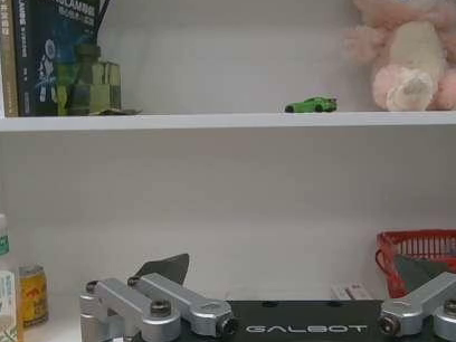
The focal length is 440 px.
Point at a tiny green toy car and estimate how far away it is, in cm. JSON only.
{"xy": [319, 104], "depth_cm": 65.5}
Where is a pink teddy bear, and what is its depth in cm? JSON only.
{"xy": [408, 40], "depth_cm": 72.0}
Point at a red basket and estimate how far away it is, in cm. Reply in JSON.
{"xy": [440, 245], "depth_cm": 85.8}
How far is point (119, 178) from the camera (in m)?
0.84
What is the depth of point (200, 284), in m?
0.86
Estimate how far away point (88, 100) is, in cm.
70.5
